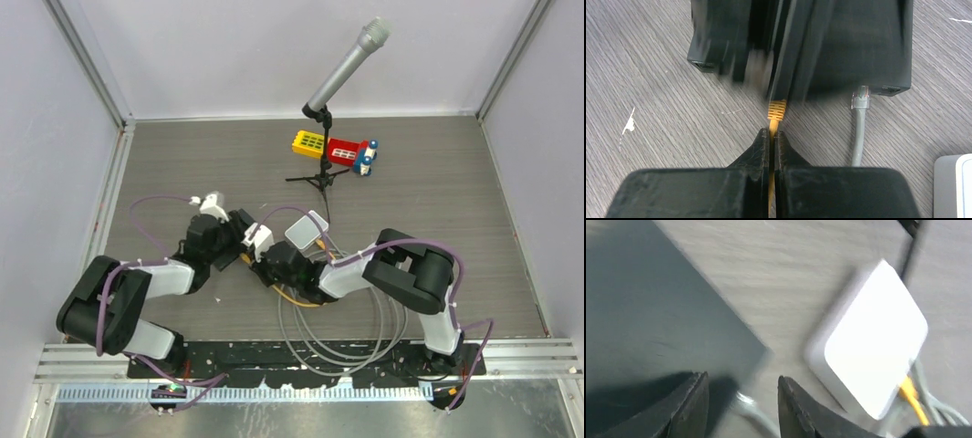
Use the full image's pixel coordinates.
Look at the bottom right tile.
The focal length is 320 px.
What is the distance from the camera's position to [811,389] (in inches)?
9.14

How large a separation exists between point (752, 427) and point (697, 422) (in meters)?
0.081

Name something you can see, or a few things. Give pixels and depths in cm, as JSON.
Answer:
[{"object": "switch", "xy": [876, 338], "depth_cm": 24.5}]

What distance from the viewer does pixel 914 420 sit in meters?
0.321

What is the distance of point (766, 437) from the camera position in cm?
20.0

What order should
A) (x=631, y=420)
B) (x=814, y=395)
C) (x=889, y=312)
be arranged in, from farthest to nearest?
(x=889, y=312), (x=814, y=395), (x=631, y=420)

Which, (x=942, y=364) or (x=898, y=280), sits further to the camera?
(x=942, y=364)

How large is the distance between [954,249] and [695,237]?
0.365 meters

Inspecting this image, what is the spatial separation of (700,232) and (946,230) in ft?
1.132

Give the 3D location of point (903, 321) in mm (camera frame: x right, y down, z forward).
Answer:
(98, -6, 268)

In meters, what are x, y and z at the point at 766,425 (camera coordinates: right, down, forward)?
(-0.008, 0.061, 0.202)

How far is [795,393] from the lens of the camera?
0.373ft

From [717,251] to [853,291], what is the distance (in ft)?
0.370

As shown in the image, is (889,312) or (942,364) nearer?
(889,312)

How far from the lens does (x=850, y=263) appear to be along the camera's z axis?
28.0cm

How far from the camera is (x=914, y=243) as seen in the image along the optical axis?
28.8cm

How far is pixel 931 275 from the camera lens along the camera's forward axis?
1.244 ft

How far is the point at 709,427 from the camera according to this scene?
15.3 centimetres
